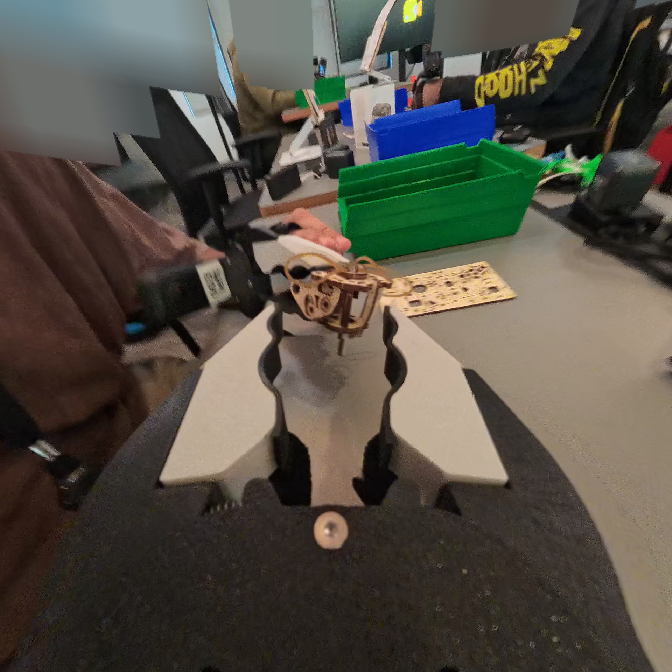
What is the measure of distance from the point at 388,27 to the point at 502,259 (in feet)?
12.12

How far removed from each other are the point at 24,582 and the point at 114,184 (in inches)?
169.55

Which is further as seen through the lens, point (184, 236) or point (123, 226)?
point (184, 236)

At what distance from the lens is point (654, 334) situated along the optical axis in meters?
0.28

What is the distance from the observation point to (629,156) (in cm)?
38.7

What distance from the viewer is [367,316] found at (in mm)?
181

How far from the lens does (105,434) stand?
297mm

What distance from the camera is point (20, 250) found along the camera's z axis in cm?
23.4

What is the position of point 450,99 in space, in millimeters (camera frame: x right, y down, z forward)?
(381, -783, 934)

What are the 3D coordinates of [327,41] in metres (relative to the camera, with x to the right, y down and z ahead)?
(-0.113, -4.035, 3.862)

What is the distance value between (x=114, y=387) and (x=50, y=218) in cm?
17.4

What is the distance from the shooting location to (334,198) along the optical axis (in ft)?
2.44

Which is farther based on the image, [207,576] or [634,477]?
[634,477]

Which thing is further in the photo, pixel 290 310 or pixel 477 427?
pixel 290 310

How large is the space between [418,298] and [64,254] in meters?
0.39

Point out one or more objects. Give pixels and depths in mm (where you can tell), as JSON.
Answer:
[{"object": "grey table", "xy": [545, 363], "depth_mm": 280}, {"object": "green bin", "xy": [436, 203], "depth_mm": 411}, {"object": "rubber band", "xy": [309, 260]}, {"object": "wooden model", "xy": [336, 300], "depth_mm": 171}, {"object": "punched wooden parts sheet", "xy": [454, 287], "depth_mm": 387}]

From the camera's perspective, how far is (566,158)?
1.729ft

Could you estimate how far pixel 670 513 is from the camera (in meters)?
0.18
